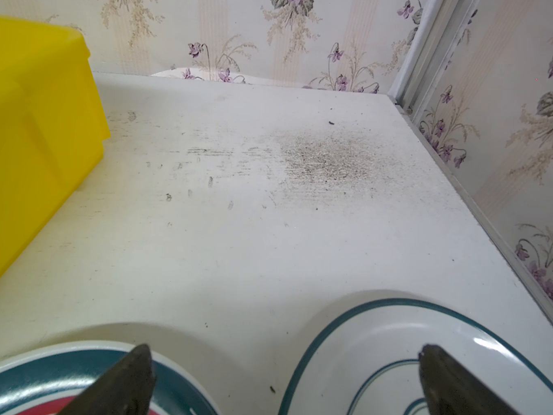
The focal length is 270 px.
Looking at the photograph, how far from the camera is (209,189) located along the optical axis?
0.254 metres

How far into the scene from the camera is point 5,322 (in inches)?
6.60

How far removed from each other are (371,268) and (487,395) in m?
0.153

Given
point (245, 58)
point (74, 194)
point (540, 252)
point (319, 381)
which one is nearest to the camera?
point (319, 381)

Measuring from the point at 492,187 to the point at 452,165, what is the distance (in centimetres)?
7.0

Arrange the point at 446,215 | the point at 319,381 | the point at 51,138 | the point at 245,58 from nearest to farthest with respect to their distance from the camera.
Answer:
the point at 319,381, the point at 51,138, the point at 446,215, the point at 245,58

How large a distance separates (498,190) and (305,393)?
33.8cm

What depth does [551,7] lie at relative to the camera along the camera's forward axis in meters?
0.272

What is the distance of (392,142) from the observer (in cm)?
34.1

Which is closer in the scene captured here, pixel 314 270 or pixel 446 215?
pixel 314 270

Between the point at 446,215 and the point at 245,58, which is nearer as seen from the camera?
the point at 446,215

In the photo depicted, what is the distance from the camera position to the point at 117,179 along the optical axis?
0.249 m

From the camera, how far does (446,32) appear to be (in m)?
0.387

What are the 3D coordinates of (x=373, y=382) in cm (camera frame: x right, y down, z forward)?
(6.0, 10.1, 16.9)

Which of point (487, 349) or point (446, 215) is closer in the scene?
point (487, 349)

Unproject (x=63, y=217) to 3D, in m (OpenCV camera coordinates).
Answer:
(-0.165, 0.007, 0.217)

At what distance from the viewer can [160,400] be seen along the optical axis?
14.5 cm

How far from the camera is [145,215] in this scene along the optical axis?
0.748ft

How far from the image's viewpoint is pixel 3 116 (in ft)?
0.504

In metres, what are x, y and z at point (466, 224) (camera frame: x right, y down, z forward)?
(0.187, 0.015, 0.264)

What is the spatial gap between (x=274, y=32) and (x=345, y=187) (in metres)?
0.260

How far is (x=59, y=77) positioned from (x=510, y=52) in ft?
1.485

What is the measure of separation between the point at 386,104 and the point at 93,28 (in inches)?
16.49
